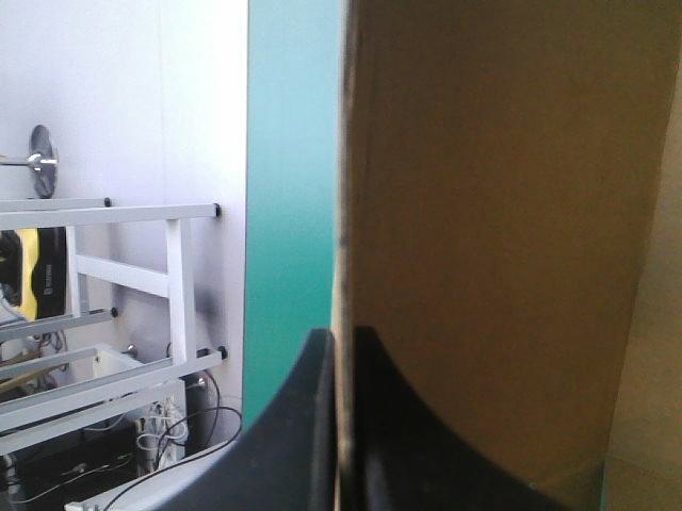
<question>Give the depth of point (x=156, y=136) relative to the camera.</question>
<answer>The camera is separated from point (x=156, y=136) by 232.5cm.</answer>
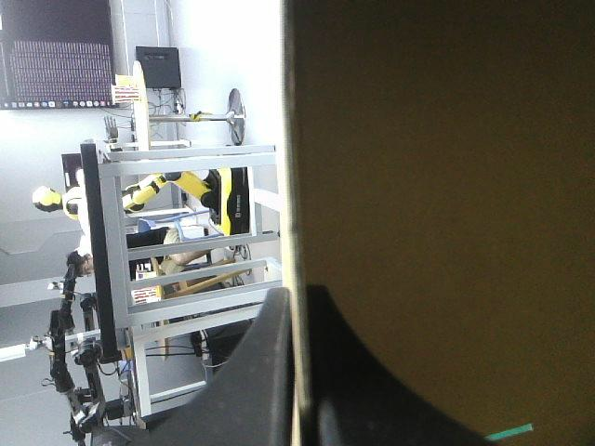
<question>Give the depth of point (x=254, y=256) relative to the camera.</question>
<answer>The camera is separated from point (x=254, y=256) by 356.4cm.</answer>
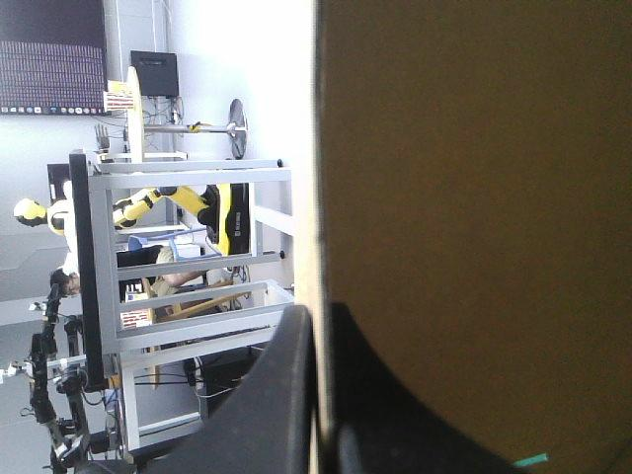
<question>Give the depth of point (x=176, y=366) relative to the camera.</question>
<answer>The camera is separated from point (x=176, y=366) by 248.0cm.</answer>
